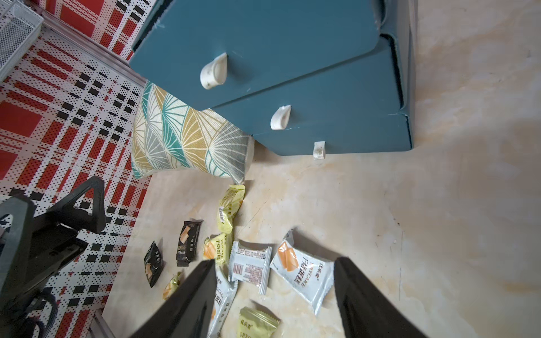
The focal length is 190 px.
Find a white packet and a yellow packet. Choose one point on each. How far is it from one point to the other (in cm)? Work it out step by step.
White packet: pixel (248, 262), depth ≈ 27.2 cm
Yellow packet: pixel (258, 325), depth ≈ 22.9 cm
Difference across the image ≈ 5.4 cm
Depth difference = 27.2 - 22.9 = 4.3 cm
Total distance = √(difference across the image² + depth difference²) = √(5.4² + 4.3²) = 6.9 cm
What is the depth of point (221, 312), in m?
0.274
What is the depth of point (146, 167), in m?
0.455
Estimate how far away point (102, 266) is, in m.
0.609
